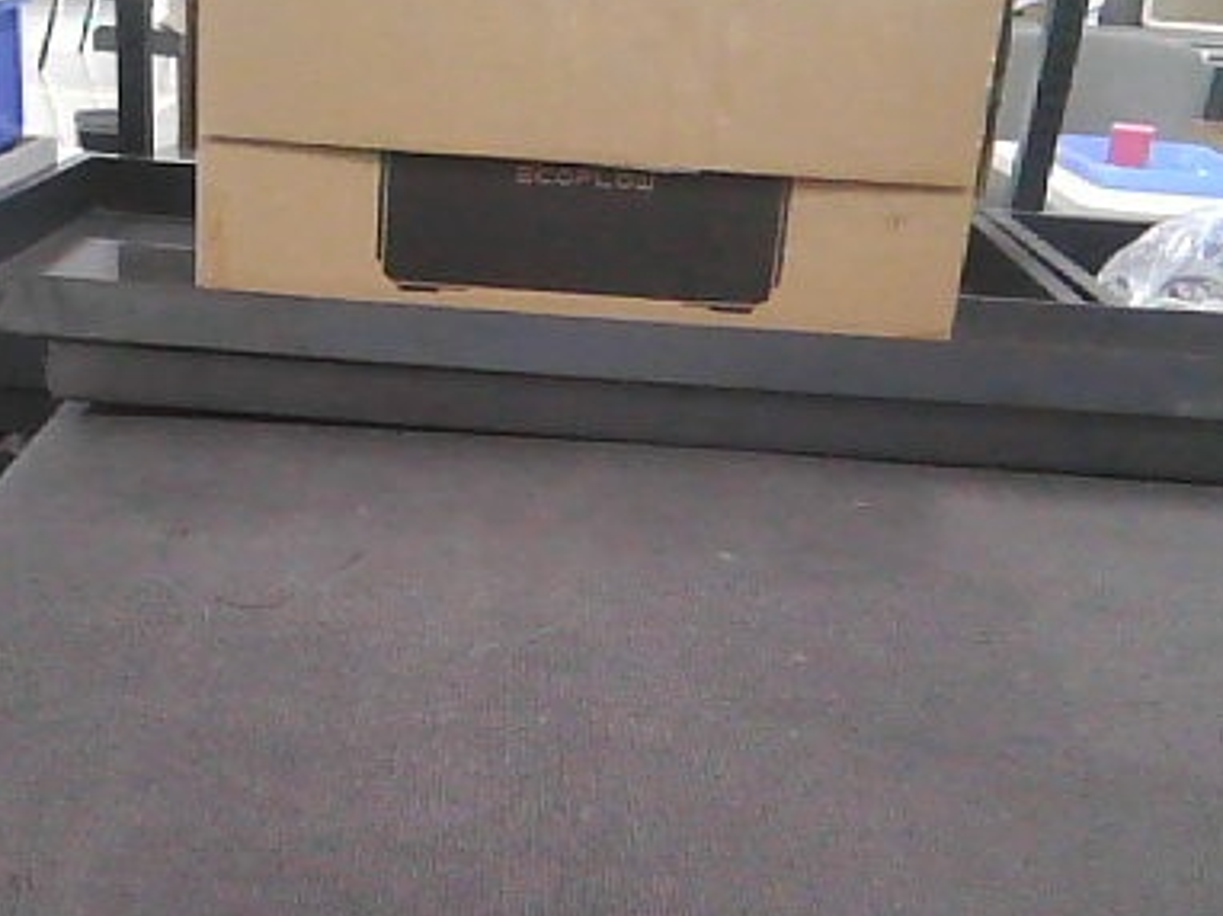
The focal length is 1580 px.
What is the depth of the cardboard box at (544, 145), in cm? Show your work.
Physical size ≈ 45.0 cm
Edge pixels: (200, 145), (981, 145)
Size in the image = 981 − 200 = 781 px
Distance from the camera = focal length × physical size / size in the image = 1580 × 45.0 / 781 = 91.0 cm
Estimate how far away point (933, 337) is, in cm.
92.5
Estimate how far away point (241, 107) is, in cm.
92.4
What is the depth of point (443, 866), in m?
0.564
